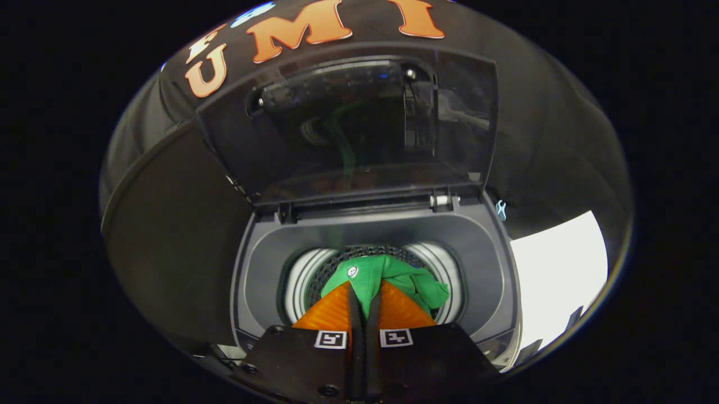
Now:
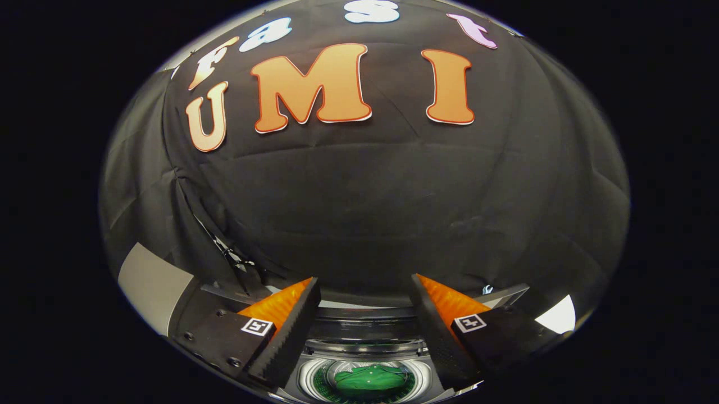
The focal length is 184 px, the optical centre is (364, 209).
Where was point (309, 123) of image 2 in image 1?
[299, 47]
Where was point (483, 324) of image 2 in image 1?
on the gripper
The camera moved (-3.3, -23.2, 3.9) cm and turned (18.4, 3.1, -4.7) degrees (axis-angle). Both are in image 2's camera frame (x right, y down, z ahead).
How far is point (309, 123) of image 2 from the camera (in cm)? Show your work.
Match in image 1: (299, 47)
Lens distortion: too large to triangulate
Depth ≈ 48.6 cm
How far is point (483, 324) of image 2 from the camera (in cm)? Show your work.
Match in image 1: it moves with the camera, so can't triangulate
Depth ≈ 5.8 cm
